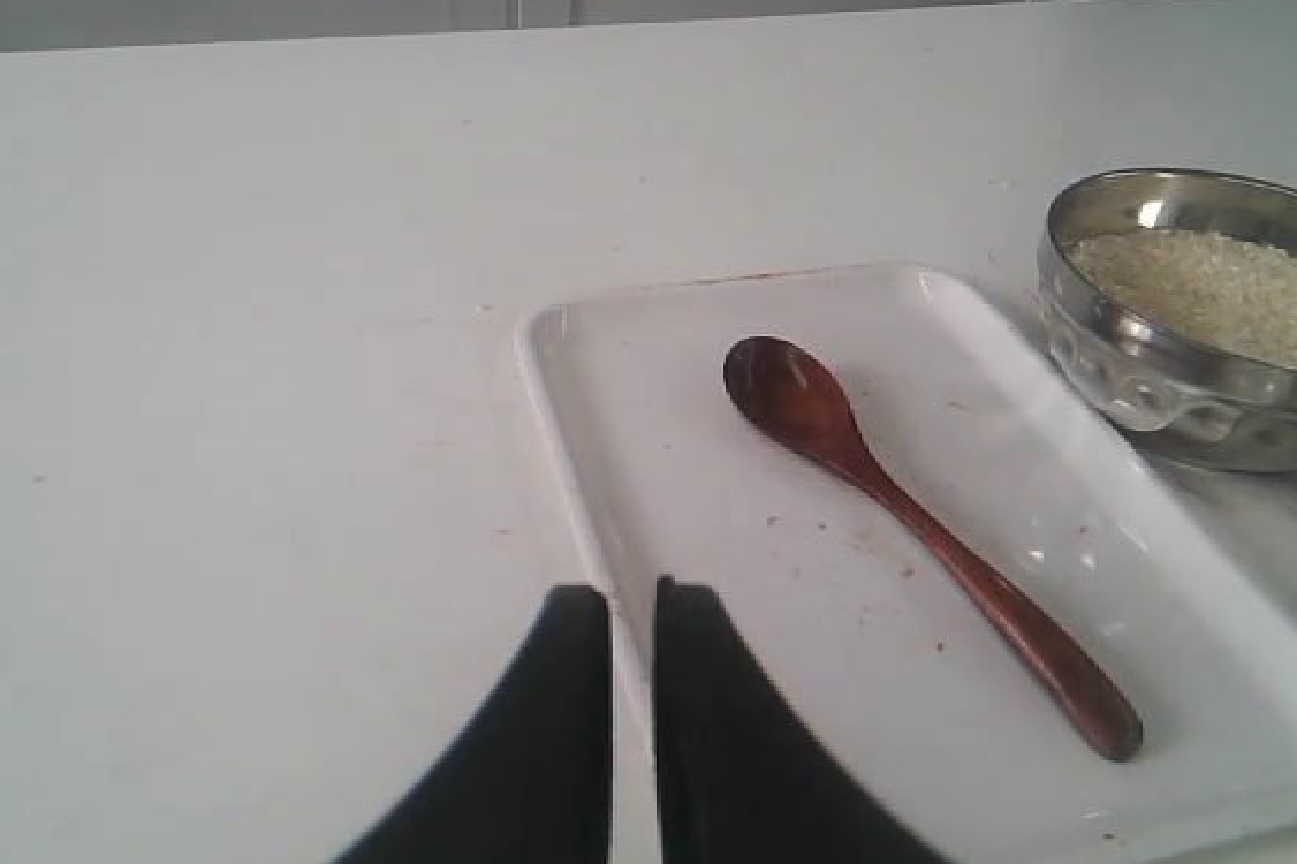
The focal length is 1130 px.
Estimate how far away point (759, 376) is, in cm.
44.9
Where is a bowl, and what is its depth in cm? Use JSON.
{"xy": [1173, 381], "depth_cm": 41.7}
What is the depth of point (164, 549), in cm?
38.8
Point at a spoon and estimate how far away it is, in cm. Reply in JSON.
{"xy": [929, 537], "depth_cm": 40.2}
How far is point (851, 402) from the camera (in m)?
0.470
